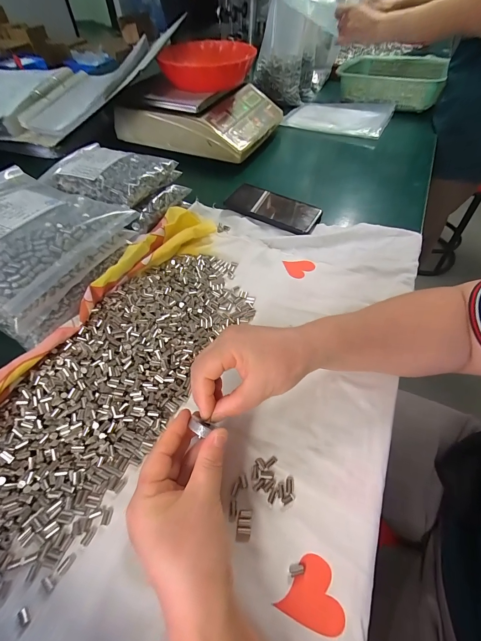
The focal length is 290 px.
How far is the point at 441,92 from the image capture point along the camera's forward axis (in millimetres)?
731

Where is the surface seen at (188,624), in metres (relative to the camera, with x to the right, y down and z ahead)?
(-0.030, 0.172, 0.164)

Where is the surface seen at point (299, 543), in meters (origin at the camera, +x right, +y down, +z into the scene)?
(0.047, 0.180, 0.234)

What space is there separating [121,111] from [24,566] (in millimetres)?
748

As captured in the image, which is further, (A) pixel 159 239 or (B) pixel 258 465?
(A) pixel 159 239

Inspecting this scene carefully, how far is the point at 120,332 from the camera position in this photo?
338 mm

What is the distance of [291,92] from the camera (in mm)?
821

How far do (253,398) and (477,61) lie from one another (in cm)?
83.8

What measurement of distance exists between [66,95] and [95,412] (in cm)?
84.4

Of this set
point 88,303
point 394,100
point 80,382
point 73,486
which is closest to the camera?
point 73,486

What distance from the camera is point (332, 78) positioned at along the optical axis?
0.978 m

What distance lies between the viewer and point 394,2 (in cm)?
67.7

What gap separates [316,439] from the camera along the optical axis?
28.3 cm

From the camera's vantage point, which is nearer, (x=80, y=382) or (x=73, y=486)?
(x=73, y=486)

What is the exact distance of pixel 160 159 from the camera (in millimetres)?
453

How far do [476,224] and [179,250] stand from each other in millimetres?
1421

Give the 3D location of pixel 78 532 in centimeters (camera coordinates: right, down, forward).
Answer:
(-13.5, 17.7, 24.1)

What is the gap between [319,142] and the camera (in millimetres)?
731

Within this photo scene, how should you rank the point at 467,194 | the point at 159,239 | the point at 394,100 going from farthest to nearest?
1. the point at 467,194
2. the point at 394,100
3. the point at 159,239

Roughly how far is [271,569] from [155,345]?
230 mm

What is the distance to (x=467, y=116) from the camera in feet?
2.210

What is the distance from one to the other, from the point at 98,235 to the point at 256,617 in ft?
1.293

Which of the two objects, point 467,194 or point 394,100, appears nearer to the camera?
point 394,100
